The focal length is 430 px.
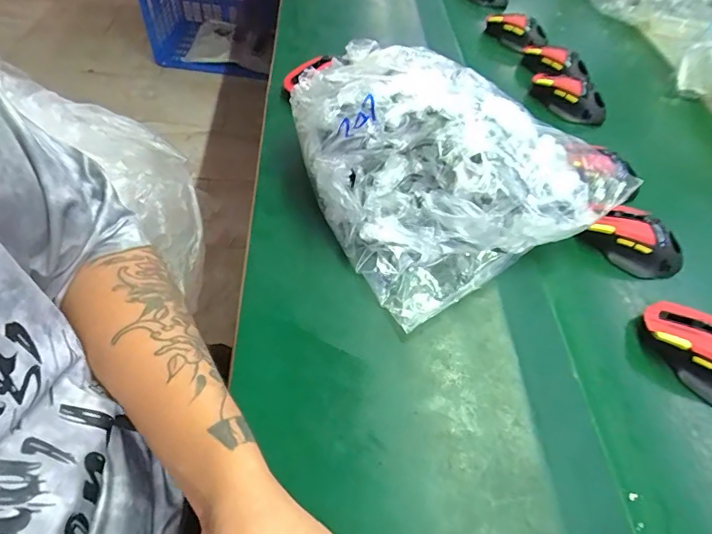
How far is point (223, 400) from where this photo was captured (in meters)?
0.298

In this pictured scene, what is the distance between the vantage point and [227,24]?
188.0 centimetres

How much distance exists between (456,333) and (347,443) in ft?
0.452

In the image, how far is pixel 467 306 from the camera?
40.4cm

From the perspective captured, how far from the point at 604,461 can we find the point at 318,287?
0.918 ft

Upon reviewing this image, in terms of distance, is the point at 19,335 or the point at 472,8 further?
the point at 472,8

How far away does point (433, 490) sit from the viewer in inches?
12.44

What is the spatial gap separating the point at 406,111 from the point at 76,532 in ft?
1.350

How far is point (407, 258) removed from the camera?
42.0cm

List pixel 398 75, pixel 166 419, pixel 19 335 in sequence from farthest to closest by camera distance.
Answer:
pixel 398 75 → pixel 166 419 → pixel 19 335

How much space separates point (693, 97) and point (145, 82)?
5.938 feet

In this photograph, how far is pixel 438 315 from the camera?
0.397m

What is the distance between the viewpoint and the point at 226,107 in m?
1.672

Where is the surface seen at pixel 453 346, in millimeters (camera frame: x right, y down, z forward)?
(87, 71, 382)

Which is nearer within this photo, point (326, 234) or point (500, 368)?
point (500, 368)

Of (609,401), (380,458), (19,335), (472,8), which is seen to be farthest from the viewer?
(472,8)

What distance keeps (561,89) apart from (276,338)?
0.512 m

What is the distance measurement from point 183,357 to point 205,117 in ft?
4.909

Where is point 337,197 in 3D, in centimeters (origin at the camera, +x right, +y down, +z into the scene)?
(-1.8, -6.8, 41.7)

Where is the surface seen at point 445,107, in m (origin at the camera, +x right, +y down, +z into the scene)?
(0.089, -0.158, 0.423)

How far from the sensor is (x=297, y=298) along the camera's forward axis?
408 millimetres

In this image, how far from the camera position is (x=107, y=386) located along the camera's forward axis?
0.322 m

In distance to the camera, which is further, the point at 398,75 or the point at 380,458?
the point at 398,75
